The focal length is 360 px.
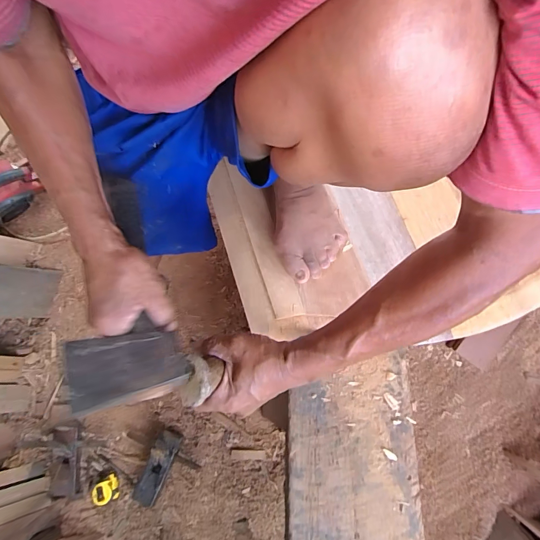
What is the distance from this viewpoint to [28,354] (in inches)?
43.20

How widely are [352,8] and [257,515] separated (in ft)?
3.507

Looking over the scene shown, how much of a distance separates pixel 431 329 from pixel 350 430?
28.0 centimetres

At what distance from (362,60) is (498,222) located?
16.7 cm

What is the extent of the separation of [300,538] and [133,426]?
2.450 feet

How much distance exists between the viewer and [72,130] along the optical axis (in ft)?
1.182

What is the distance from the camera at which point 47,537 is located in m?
0.913

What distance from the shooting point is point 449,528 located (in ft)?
2.632

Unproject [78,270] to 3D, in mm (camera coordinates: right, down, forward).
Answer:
(-613, 2, 1149)

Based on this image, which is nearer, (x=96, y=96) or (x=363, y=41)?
(x=363, y=41)

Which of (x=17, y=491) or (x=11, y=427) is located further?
(x=11, y=427)

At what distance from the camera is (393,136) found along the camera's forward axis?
7.18 inches

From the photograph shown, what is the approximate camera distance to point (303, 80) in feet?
0.619

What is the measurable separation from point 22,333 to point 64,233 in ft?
1.121

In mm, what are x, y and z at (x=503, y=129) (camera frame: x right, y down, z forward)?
(122, -73, 187)

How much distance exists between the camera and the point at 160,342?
0.383 metres

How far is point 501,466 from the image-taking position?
752mm

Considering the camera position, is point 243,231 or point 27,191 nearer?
point 243,231

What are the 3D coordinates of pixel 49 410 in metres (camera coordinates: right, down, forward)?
(-0.646, 0.412, 1.052)

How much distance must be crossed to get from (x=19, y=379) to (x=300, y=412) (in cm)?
96.3

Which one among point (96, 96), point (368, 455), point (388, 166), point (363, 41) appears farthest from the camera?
point (368, 455)

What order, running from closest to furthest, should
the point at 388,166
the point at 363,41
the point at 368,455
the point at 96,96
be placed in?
the point at 363,41
the point at 388,166
the point at 96,96
the point at 368,455

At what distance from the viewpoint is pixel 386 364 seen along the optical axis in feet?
1.799
